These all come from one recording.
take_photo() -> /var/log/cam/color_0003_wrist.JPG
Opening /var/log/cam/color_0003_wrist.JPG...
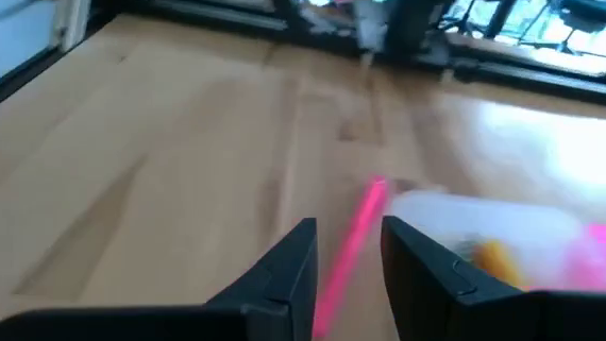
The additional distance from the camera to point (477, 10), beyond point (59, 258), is 92.7 inches.
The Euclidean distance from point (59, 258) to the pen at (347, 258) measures 6.5 inches.
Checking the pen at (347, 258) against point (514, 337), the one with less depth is point (514, 337).
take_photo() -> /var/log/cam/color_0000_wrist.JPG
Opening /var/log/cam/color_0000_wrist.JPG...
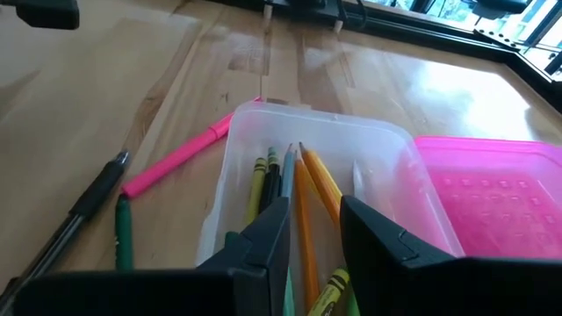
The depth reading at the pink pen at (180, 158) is 7.7 inches.
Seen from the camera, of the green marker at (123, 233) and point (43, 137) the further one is point (43, 137).
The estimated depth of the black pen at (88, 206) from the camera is 6.2 inches.
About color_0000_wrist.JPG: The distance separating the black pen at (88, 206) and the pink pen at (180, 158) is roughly 2.4 inches.
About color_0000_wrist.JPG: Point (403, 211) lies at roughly 8.1 inches from the camera.
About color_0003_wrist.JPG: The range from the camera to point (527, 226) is 10.4 inches.
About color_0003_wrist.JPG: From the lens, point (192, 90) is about 12.9 inches away.
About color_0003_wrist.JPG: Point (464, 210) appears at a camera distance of 10.5 inches.
